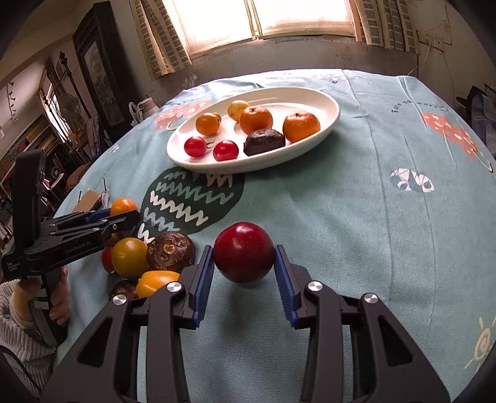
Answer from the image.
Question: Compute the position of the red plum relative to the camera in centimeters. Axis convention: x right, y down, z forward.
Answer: -0.1, 3.0, 10.5

